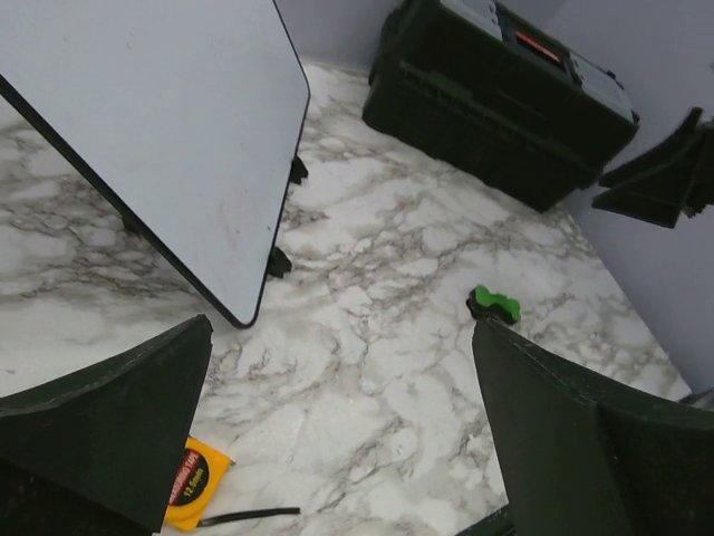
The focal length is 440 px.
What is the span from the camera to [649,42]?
0.756m

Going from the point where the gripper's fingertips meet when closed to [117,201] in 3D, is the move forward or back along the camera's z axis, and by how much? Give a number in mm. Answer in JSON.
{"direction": "forward", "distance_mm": 122}

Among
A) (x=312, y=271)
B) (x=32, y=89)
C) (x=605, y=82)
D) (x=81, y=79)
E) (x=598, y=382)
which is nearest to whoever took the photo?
(x=598, y=382)

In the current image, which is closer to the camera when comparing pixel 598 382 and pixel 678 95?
pixel 598 382

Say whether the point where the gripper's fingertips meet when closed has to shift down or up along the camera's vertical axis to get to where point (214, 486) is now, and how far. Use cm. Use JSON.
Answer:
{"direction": "down", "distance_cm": 14.1}

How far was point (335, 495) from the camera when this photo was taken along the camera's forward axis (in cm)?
38.0

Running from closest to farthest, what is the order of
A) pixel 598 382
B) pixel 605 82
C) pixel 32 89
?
pixel 598 382, pixel 32 89, pixel 605 82

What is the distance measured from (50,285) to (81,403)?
0.355 meters

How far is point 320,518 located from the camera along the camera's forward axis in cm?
36.4

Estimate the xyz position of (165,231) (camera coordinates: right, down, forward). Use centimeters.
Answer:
(-13.8, -3.0, 31.0)

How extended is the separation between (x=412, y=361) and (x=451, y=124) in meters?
0.388

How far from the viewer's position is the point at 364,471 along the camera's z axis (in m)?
0.403

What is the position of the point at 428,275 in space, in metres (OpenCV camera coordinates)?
(0.092, 0.002, 0.585)

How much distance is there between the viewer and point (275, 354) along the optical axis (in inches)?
16.76

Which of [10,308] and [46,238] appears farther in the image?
[46,238]

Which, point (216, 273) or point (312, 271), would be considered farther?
point (312, 271)

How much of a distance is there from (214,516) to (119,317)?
183 millimetres

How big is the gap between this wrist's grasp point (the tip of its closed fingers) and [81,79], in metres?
0.233

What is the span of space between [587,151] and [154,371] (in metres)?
0.754

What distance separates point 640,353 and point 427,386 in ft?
1.473

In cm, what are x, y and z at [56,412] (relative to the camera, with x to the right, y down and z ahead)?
(-5.3, 2.4, 7.5)

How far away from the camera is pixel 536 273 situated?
701 mm

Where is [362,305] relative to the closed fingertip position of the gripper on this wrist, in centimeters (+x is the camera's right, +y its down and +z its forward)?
(0.9, 1.8, 35.8)

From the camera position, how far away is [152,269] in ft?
1.364

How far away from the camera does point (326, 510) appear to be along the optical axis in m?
0.370

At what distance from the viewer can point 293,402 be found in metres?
0.409

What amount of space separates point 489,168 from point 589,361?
1.142 ft
